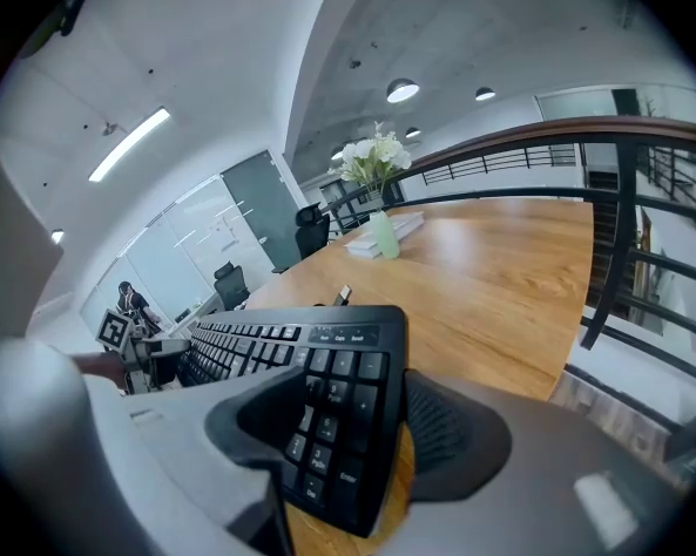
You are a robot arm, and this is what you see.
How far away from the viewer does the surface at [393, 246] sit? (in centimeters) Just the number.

44.5

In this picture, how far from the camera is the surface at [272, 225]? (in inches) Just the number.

109.4

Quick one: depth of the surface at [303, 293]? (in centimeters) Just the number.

54.7

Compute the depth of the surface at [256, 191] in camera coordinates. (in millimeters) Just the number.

2559

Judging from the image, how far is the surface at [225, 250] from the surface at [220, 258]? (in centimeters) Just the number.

16.9

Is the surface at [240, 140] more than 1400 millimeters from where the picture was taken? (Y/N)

Y

